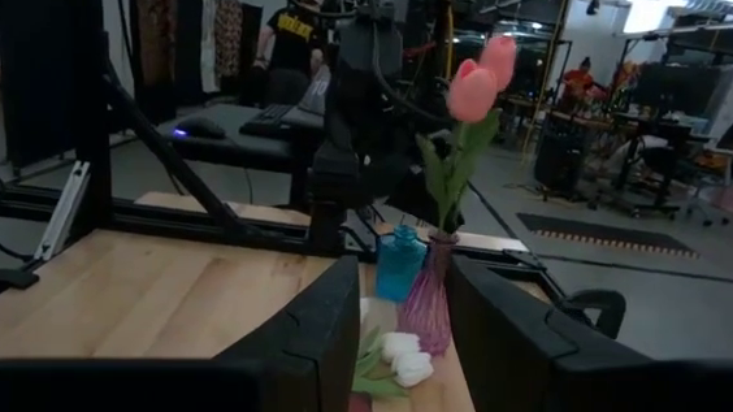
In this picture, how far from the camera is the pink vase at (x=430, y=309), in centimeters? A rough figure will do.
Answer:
roughly 49 cm
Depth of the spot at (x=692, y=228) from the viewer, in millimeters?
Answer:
roughly 3940 mm
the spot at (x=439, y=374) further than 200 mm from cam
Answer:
yes
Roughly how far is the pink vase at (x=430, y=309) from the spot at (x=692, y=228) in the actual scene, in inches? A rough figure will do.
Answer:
roughly 180 in
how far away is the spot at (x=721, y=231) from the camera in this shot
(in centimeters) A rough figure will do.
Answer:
roughly 396 cm
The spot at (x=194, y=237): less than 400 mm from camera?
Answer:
no
